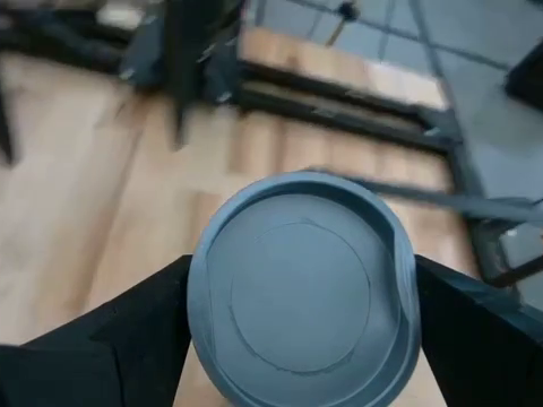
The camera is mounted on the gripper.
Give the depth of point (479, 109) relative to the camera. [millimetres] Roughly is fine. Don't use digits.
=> Two thousand one hundred eighty-one millimetres.
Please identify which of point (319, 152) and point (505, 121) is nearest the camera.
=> Point (319, 152).
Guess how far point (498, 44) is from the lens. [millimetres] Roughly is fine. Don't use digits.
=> Two thousand six hundred ninety millimetres.
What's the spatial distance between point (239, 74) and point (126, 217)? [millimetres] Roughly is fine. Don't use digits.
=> Two hundred nineteen millimetres.
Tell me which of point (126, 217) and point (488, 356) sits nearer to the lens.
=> Point (488, 356).
